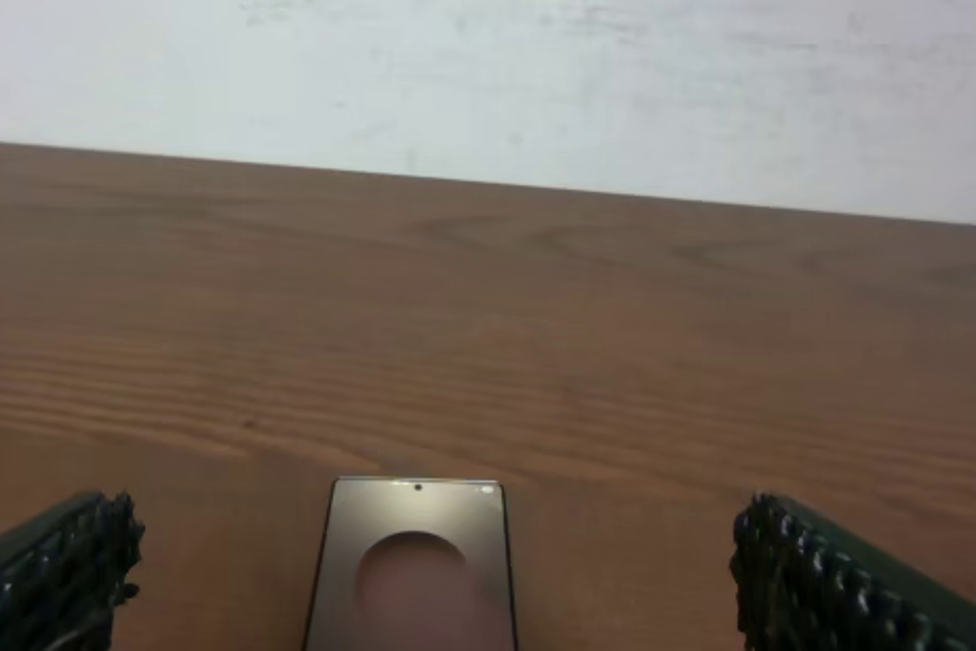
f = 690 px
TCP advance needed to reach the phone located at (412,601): 0.113 m
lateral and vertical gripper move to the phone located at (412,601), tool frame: 0.009 m to the left and 0.152 m down
